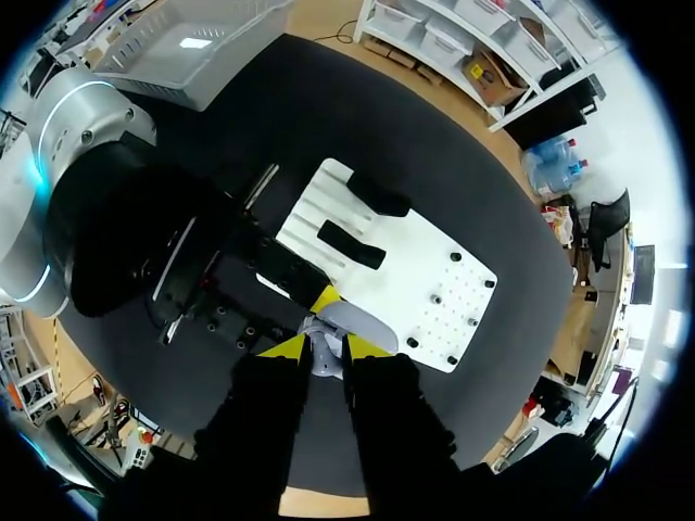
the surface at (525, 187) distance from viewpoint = 124.0 cm
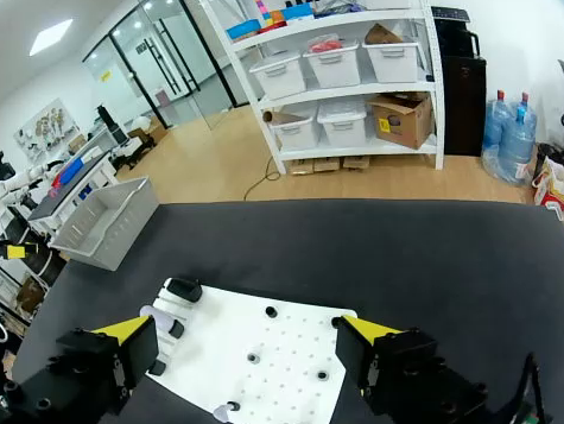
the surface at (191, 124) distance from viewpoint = 372.5 cm
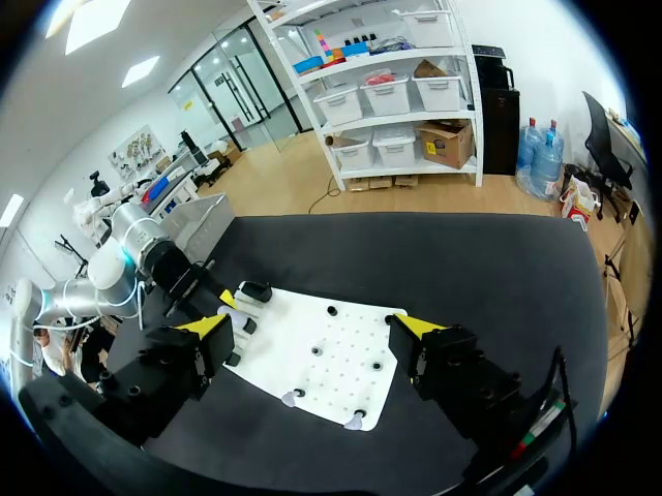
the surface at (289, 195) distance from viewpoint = 213.8 cm
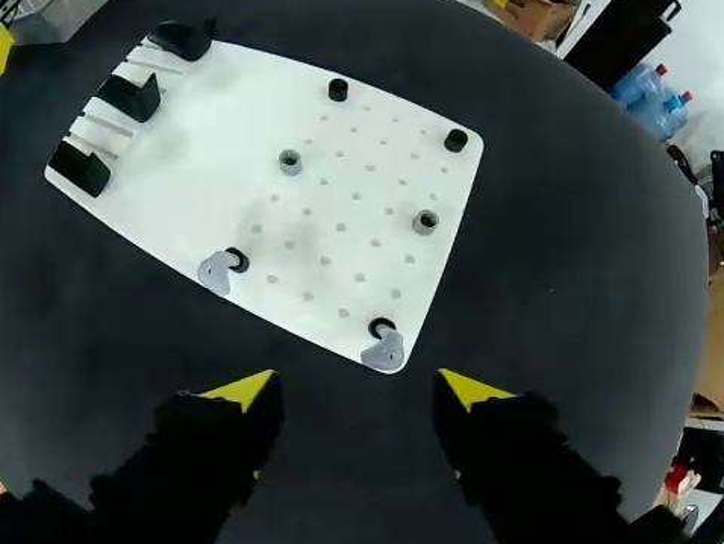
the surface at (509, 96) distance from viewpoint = 20.5 cm
